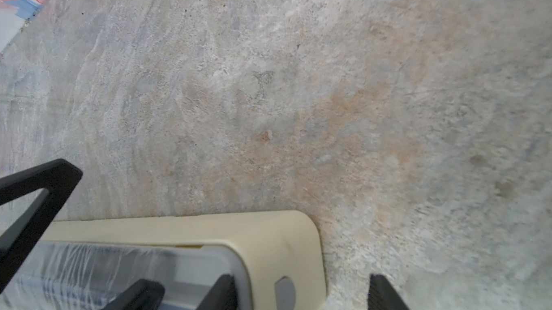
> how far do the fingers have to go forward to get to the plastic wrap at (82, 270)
Estimated 1.5 inches.
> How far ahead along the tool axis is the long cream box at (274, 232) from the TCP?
I'd say 1.0 inches.
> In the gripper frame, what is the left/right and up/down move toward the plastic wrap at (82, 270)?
Go 4.9 inches left and 1.6 inches down.
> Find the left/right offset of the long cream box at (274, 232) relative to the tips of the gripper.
It's 0.6 inches left.
